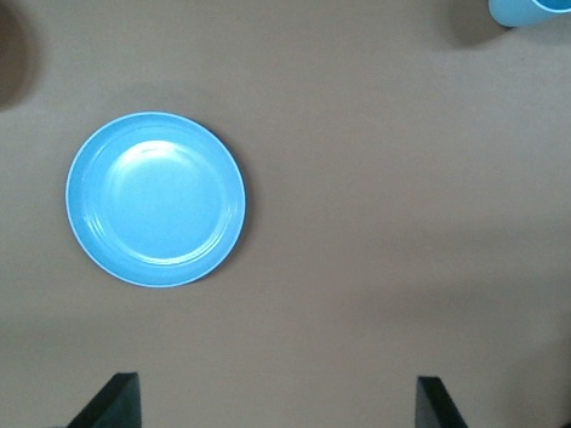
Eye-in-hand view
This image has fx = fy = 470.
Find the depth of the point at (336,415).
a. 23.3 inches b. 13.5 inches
a
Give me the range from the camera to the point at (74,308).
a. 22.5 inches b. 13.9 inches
a
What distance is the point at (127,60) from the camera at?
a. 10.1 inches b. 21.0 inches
b
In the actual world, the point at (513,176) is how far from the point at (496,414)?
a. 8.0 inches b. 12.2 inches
b
